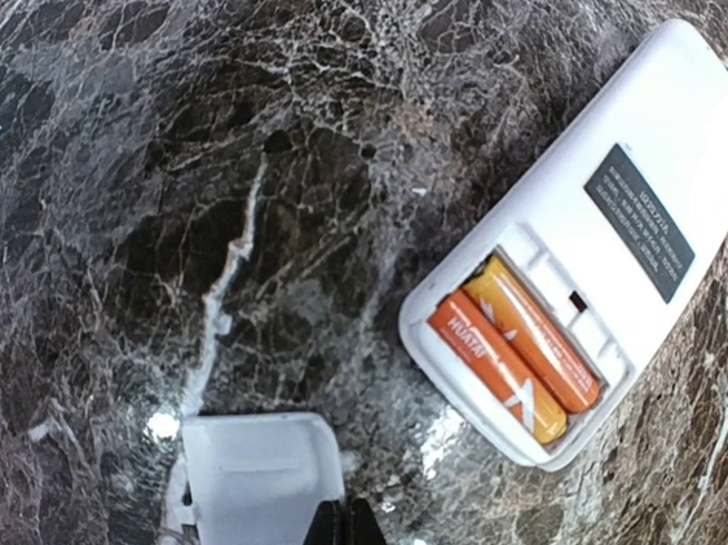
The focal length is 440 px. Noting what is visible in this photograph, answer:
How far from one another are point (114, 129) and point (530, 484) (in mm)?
139

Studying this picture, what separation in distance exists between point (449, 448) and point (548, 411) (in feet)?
0.09

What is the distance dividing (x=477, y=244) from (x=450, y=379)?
28mm

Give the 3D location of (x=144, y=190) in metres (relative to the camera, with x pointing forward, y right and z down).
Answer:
(0.092, -0.050, -0.019)

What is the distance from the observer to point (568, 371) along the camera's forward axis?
9.1 cm

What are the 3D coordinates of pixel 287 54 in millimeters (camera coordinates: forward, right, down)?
(97, -18, -53)

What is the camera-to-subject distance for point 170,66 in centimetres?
9.3

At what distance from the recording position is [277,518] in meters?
0.09

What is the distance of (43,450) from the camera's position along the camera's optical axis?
8.6cm

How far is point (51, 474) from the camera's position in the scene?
0.09m

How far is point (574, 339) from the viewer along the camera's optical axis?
9.1 cm

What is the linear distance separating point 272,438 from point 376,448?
0.02m

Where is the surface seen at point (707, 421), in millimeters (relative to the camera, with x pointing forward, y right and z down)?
(114, 118, 49)

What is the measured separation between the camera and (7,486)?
0.08 meters

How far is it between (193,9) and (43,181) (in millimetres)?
58

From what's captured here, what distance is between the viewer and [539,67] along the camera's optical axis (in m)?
0.11

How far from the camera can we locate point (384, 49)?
0.10m

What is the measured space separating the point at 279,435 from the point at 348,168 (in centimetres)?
6.3
